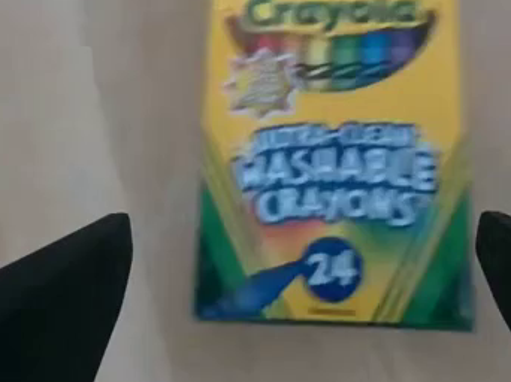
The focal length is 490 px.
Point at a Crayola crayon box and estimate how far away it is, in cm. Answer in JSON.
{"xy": [335, 191], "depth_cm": 12.6}
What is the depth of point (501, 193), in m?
0.15
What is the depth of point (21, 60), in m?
0.18
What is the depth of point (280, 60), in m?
0.14
